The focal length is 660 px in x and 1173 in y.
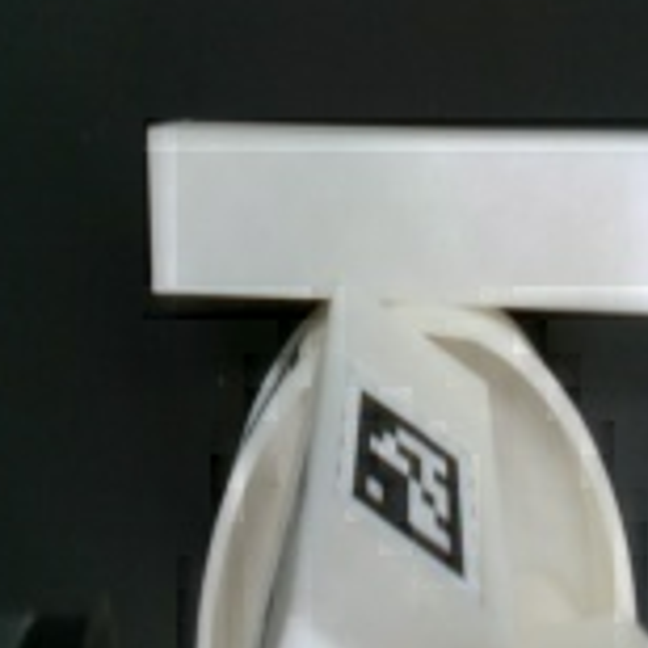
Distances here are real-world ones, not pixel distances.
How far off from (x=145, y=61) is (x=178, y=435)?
2.20 inches

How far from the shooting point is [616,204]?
13.7 cm

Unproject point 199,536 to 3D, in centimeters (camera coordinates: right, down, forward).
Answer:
(-3.4, 3.3, 18.4)

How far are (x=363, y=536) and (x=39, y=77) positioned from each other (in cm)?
11.9

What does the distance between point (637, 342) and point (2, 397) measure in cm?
16.9

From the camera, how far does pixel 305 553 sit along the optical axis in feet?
0.303

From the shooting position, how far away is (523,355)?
0.470ft

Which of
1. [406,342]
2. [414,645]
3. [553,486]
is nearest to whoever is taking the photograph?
[414,645]

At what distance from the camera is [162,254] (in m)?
0.144

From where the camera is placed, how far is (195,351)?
0.178 metres

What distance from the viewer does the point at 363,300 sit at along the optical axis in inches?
5.51

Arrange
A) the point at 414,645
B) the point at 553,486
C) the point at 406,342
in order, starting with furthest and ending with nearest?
the point at 553,486
the point at 406,342
the point at 414,645

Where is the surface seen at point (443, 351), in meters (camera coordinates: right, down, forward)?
(0.026, 0.003, 0.142)

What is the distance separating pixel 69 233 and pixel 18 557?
0.054 metres

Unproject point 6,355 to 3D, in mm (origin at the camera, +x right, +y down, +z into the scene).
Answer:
(-84, 5, 181)

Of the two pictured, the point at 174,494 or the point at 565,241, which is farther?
the point at 174,494

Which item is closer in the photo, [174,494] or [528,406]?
[528,406]

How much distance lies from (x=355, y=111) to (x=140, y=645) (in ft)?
0.335

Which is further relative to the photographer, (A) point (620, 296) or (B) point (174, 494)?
(B) point (174, 494)

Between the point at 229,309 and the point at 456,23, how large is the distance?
2.82 inches

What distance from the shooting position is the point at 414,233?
0.459 ft

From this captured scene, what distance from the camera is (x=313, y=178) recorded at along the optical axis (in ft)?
0.459

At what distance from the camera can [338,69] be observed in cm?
16.8
